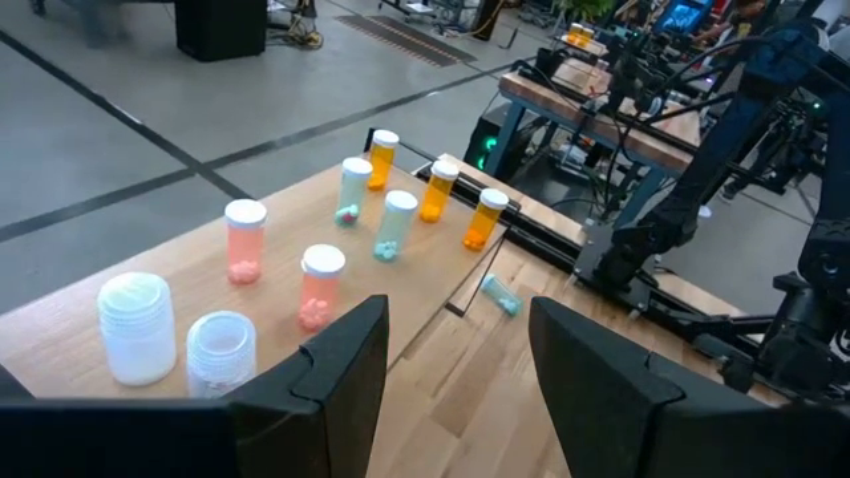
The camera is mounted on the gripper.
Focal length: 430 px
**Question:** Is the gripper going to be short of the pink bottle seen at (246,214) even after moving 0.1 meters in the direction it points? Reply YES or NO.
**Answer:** YES

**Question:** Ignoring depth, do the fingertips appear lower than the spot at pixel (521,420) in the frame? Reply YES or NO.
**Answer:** NO

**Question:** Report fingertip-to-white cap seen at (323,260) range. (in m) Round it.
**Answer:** 0.18

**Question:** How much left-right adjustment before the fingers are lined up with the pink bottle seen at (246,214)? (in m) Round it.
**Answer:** left by 0.13

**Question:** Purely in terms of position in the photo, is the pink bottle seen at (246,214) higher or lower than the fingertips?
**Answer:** higher

